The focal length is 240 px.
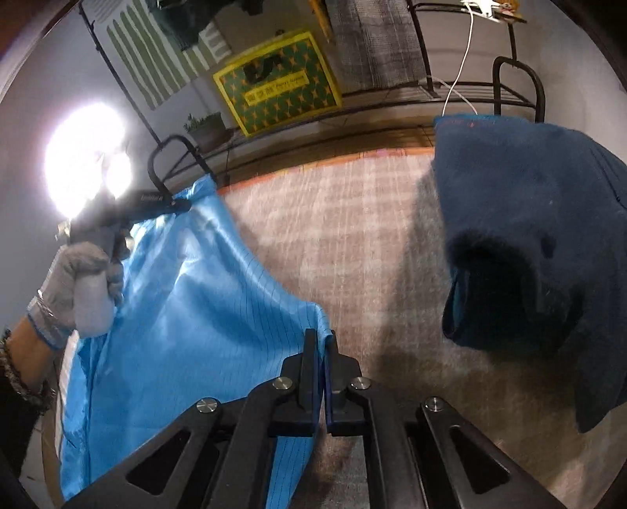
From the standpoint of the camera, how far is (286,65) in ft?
1.628

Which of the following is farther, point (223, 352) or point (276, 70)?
point (276, 70)

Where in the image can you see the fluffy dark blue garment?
(528,219)

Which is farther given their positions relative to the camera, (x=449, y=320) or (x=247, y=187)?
(x=247, y=187)

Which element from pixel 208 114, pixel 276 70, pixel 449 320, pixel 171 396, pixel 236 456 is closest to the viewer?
pixel 236 456

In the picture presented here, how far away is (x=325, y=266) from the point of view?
0.181 meters

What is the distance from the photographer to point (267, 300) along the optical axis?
0.516 ft

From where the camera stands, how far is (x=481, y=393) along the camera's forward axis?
0.096m

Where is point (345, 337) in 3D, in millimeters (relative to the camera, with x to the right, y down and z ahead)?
(19, 40, 145)

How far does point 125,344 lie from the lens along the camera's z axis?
0.193 meters

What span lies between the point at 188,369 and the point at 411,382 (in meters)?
0.154

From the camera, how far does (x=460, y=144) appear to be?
11.3 cm

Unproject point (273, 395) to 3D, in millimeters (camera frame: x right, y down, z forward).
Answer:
(-13, 40, 70)

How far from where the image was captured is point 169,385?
0.151 m

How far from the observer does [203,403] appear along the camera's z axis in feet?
0.208

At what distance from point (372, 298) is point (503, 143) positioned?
0.465ft

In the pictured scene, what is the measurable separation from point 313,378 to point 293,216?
0.571ft

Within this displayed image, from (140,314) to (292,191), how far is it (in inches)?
8.57
